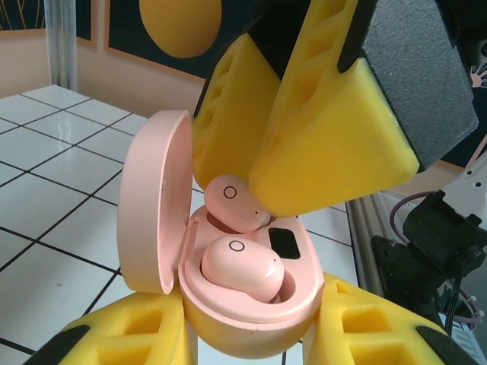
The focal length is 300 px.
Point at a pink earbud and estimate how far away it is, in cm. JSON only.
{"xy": [239, 264], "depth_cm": 7.3}
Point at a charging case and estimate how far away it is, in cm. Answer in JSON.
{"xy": [156, 208], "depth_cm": 6.1}
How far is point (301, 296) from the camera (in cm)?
7.2
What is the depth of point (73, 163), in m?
0.470
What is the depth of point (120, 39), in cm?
66.2
